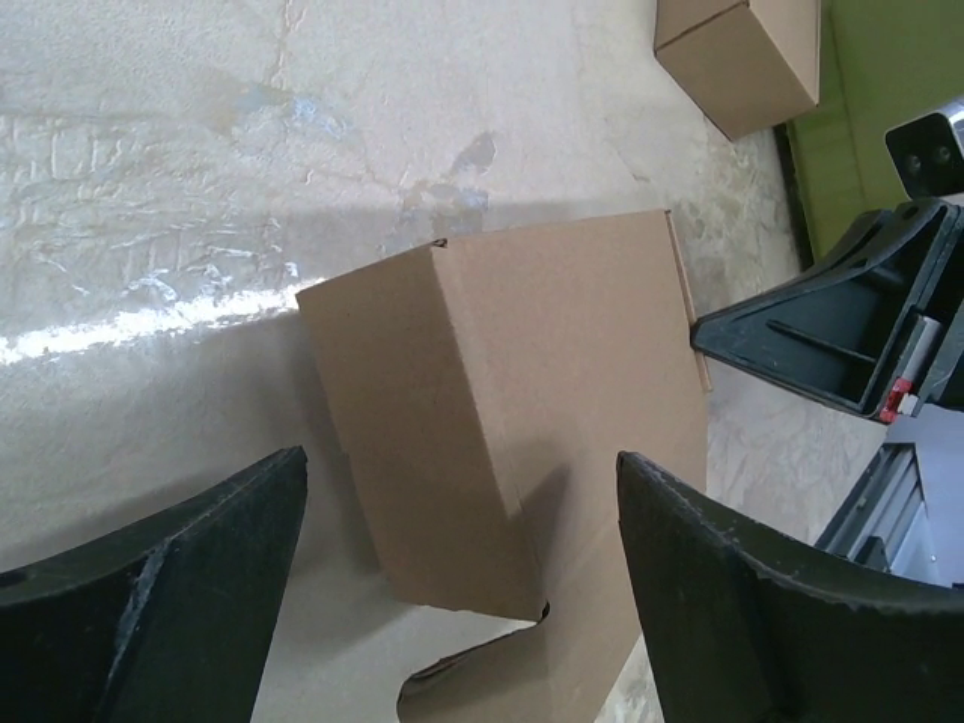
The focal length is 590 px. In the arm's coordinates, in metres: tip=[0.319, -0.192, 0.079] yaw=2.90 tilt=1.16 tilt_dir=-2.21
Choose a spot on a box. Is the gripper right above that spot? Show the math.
Box: at (744, 59)
Where the gripper would land: (459, 463)
Error right in the picture ~ 0.244 m
Error up in the picture ~ 0.251 m
Picture right, in the arm's axes = (cos(yaw), sin(yaw)) = (cos(2.90), sin(2.90)) = (-0.971, 0.239)
Picture up, in the arm's axes = (-sin(yaw), cos(yaw)) = (-0.239, -0.971)
Move = error right * picture right + error up * picture up = 0.244 * (-0.971, 0.239) + 0.251 * (-0.239, -0.971) = (-0.297, -0.185) m
New position = tip + move = (0.319, -0.192) + (-0.297, -0.185) = (0.022, -0.377) m
Distance to move = sqrt((-0.297)**2 + (-0.185)**2) = 0.350 m
Lined up (within 0.02 m)? 0.350 >= 0.02, so no
